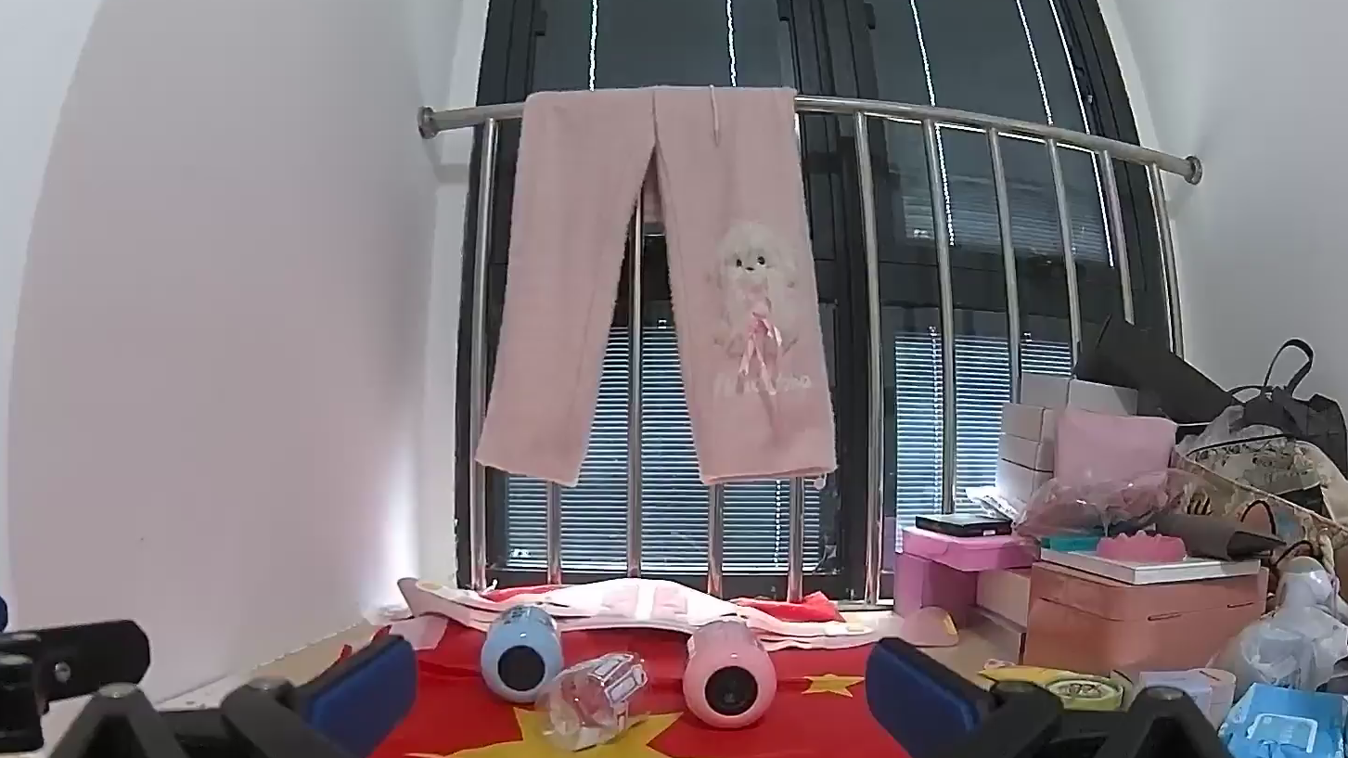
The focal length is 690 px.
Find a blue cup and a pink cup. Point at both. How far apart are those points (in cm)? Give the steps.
Blue cup: pixel (519, 652), depth ≈ 62.1 cm
Pink cup: pixel (731, 674), depth ≈ 55.8 cm
Difference across the image ≈ 18.9 cm
Depth difference = 62.1 - 55.8 = 6.3 cm
Total distance = √(difference across the image² + depth difference²) = √(18.9² + 6.3²) = 19.9 cm
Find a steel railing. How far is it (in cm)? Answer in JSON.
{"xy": [999, 129], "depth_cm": 102.0}
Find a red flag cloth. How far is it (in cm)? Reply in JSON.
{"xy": [479, 757], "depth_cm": 48.7}
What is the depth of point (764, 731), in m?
0.555
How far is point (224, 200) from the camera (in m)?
0.587
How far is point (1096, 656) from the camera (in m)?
0.542
